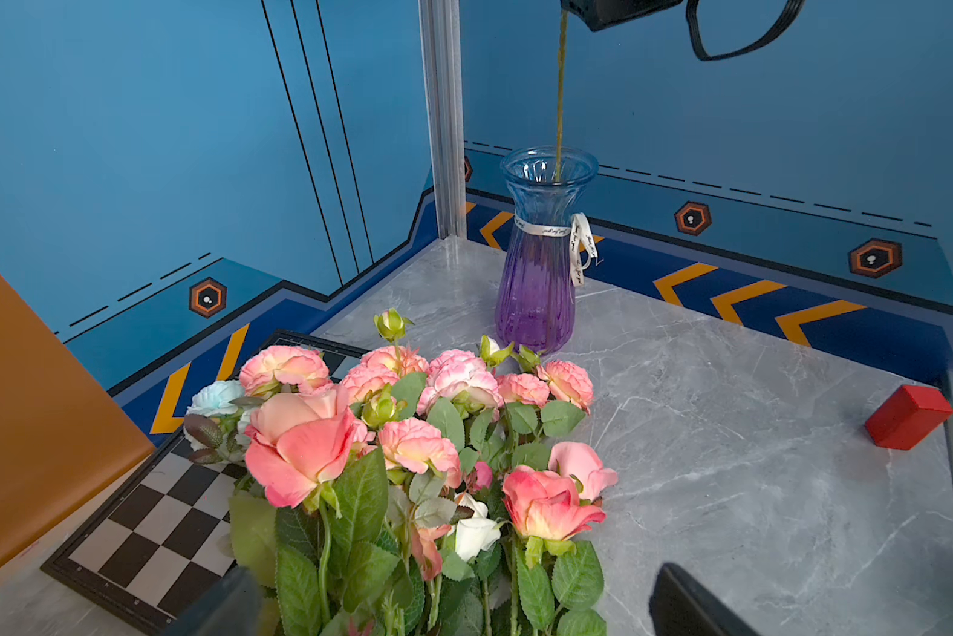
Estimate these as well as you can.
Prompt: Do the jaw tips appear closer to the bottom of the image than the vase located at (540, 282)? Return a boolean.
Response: true

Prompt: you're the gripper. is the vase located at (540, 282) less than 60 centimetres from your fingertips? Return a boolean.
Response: true

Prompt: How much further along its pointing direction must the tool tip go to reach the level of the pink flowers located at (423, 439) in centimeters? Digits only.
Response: 17.5

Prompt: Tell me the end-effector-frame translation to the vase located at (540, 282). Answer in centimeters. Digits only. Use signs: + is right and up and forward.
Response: 9.7, -5.5, 40.0

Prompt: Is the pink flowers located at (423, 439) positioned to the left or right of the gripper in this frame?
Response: left

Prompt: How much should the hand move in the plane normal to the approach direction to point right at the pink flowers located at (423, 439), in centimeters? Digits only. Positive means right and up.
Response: -2.5, -9.5

